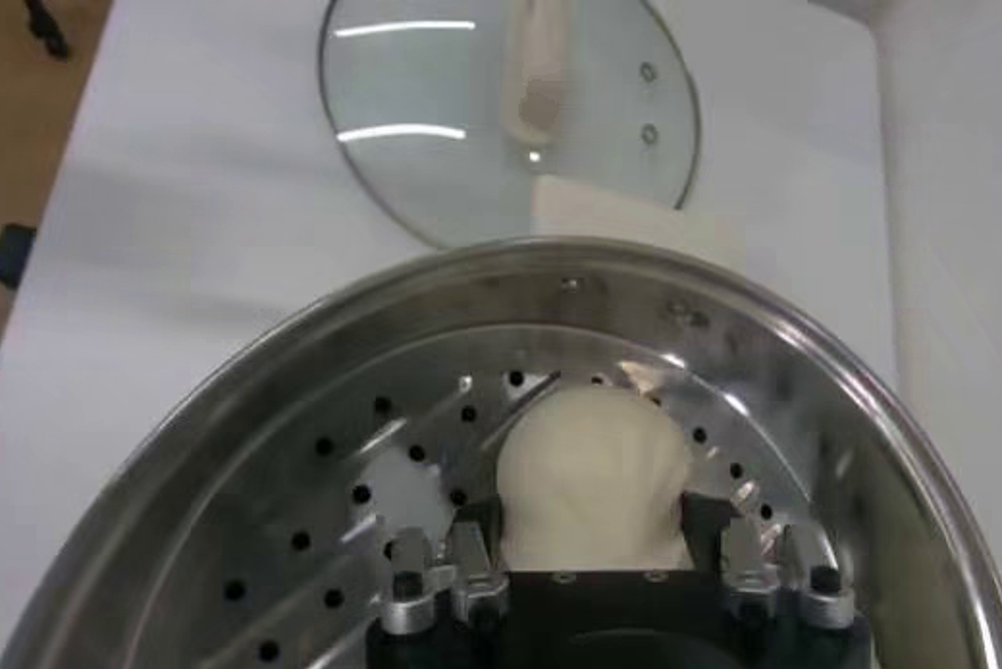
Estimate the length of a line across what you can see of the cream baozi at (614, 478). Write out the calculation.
Actual size ≈ 7.0 cm
Edge pixels: (498, 478), (688, 478)
Size in the image = 688 - 498 = 190 px
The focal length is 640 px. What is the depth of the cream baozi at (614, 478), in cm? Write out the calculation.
Depth = focal length · actual size / size in the image = 640 · 7.0 / 190 = 23.6 cm
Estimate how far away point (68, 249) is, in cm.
35.9
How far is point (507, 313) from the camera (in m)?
0.249
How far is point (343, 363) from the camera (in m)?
0.221
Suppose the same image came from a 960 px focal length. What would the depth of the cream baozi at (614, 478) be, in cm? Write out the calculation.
Depth = focal length · actual size / size in the image = 960 · 7.0 / 190 = 35.4 cm
